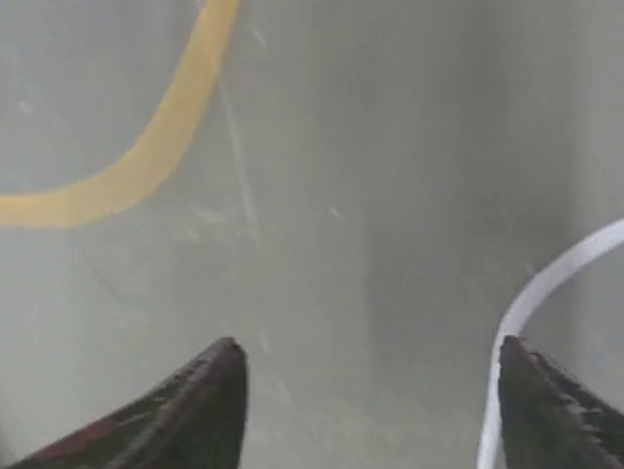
Please tell me the depth of the spot at pixel (x=330, y=311) as seen from the camera. I need it in cm. Answer in a sentence.
The z-distance from the camera to the spot at pixel (x=330, y=311) is 21.2 centimetres.
which is deeper the spot at pixel (x=152, y=142) or the spot at pixel (x=595, y=53)
Answer in a sentence.
Ranking the spot at pixel (x=152, y=142) and the spot at pixel (x=595, y=53) by depth, the farther comes out as the spot at pixel (x=152, y=142).
Which is the more distant of the spot at pixel (x=115, y=334) and the spot at pixel (x=559, y=218)? Answer in a sentence.
Of the spot at pixel (x=115, y=334) and the spot at pixel (x=559, y=218), the more distant from the viewpoint is the spot at pixel (x=115, y=334).
Determine the distance from the spot at pixel (x=595, y=53) to the spot at pixel (x=152, y=142). I need it in cm. Answer in a sentence.
The spot at pixel (x=595, y=53) and the spot at pixel (x=152, y=142) are 12.7 centimetres apart.
The spot at pixel (x=617, y=105) or the spot at pixel (x=37, y=365), which one's closer? Answer in a sentence.
For the spot at pixel (x=37, y=365) versus the spot at pixel (x=617, y=105), closer to the camera is the spot at pixel (x=617, y=105).
Estimate the real-world distance between the spot at pixel (x=617, y=105) and the spot at pixel (x=559, y=218). I need it in cm. Answer in a sentence.
The distance separating the spot at pixel (x=617, y=105) and the spot at pixel (x=559, y=218) is roughly 3.1 centimetres.
